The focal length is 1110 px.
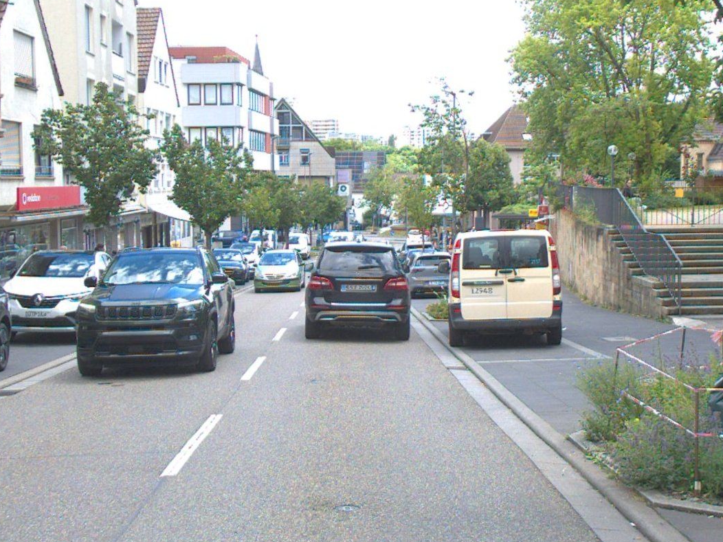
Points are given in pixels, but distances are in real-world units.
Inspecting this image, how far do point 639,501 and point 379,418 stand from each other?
13.1 feet

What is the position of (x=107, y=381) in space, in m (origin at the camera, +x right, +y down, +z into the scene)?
(-3.21, 1.33, 14.08)

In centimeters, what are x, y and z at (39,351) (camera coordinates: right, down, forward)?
(-523, 125, 1808)

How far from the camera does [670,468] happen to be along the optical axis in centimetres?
713

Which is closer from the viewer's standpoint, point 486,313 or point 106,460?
point 106,460

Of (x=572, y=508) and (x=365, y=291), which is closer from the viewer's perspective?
(x=572, y=508)

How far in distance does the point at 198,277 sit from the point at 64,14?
28504mm

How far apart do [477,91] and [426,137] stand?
278 cm

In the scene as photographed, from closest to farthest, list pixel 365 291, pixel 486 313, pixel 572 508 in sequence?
pixel 572 508 → pixel 486 313 → pixel 365 291

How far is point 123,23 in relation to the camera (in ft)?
167

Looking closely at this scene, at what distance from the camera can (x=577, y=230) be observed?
36.7 meters

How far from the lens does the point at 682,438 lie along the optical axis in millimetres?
7263

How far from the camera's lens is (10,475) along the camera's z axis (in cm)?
811

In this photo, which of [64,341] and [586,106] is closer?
[64,341]

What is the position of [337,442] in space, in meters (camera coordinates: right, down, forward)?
(-0.21, 1.36, 9.29)

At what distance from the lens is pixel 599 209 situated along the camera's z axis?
99.7 feet

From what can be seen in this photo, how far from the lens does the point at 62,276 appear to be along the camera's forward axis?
2035 cm

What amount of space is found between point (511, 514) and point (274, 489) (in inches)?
63.5

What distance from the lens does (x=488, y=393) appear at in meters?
12.8

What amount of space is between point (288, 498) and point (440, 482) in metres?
1.12

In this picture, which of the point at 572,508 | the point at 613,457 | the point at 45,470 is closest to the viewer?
the point at 572,508

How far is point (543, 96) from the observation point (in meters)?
51.8

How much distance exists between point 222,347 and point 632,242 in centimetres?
1348
